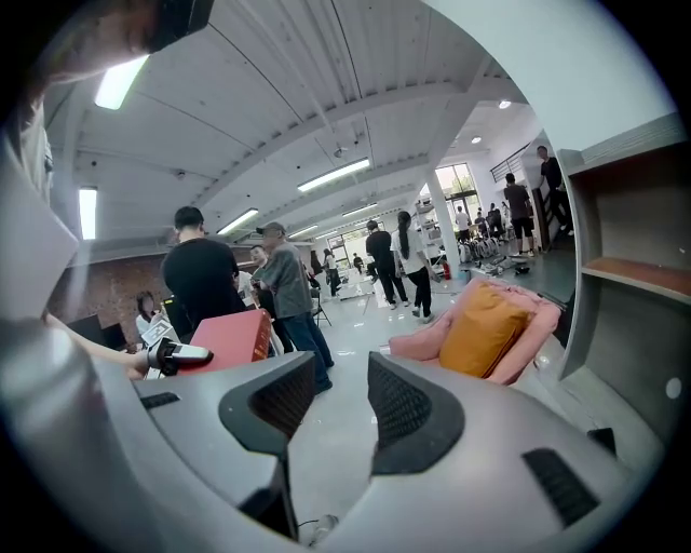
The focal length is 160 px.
How far does point 299,151 lie from the point of view of this shot? In metres, please. Roughly is fine. Approx. 2.1 m.
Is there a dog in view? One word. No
So how far is the orange cushion located at 485,324 from the pink chair located at 423,347? In metres, please. Roughly is fine. Approx. 0.5 m.
The orange cushion located at 485,324 is how far from the camera? In metres, please. Roughly is fine. Approx. 0.5 m.
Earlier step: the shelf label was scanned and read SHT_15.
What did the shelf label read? SHT_15
How far does the pink chair located at 423,347 lie from the point of view of this shot? In metres, please. Roughly is fine. Approx. 0.9 m.
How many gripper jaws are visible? There are two gripper jaws.
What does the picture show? A wide fisheye view from a gripper of a busy indoor workspace with several people standing around, a pink seat with a cushion, and empty shelves on the right.
